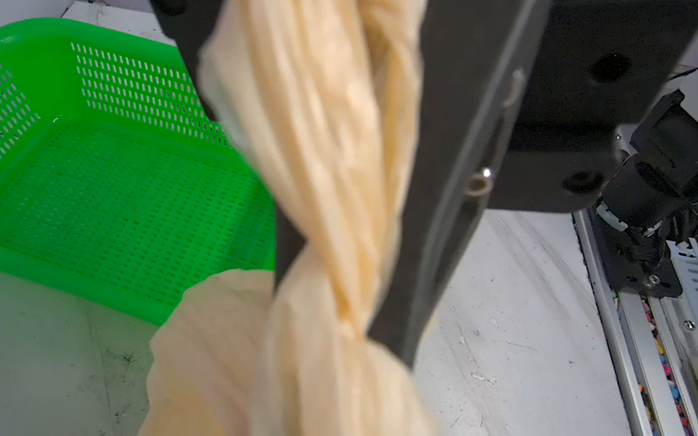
From the camera, how far is the twist at x=330, y=162?
(1) 19.2 centimetres
(2) 4.6 centimetres
(3) 39.4 centimetres
(4) 9.4 centimetres
Answer:
2
depth from camera for the spot at pixel x=597, y=139
(1) 10.1 centimetres
(2) 15.4 centimetres
Answer:
1
Measure how much further back the spot at pixel x=552, y=282 is relative to the spot at pixel x=125, y=211.
(1) 3.1 centimetres
(2) 9.3 centimetres
(3) 4.5 centimetres
(4) 6.5 centimetres
Answer:
4
distance from camera to the spot at pixel x=510, y=322?
(1) 14.6 centimetres
(2) 29.7 centimetres
(3) 20.8 centimetres
(4) 42.2 centimetres
Answer:
4
distance camera the spot at pixel x=106, y=355
(1) 31.7 centimetres
(2) 67.7 centimetres
Answer:
1
In terms of depth, which comes first from the camera: the spot at pixel x=680, y=288 or the spot at pixel x=11, y=406?
(1) the spot at pixel x=11, y=406
(2) the spot at pixel x=680, y=288
Answer:
1
